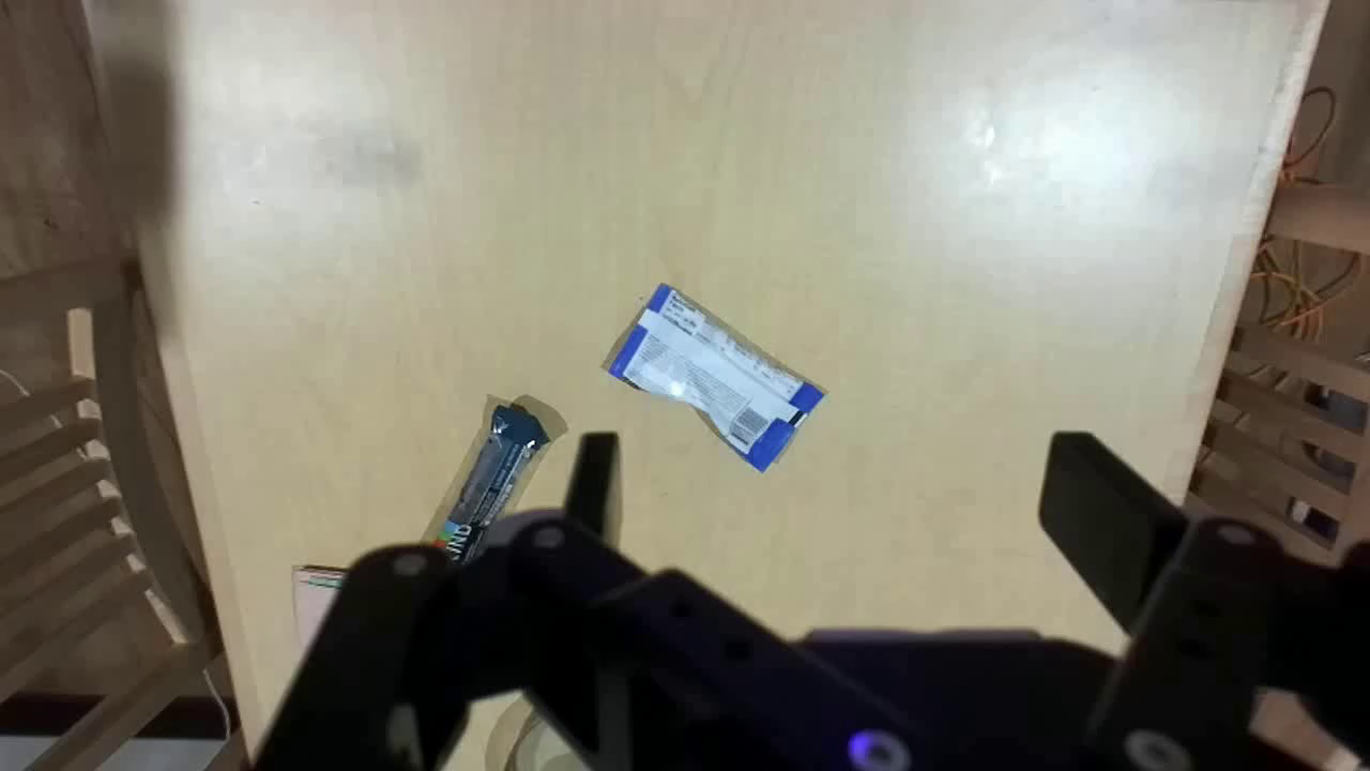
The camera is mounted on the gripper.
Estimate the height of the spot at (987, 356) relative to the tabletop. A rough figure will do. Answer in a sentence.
Its height is 0 in.
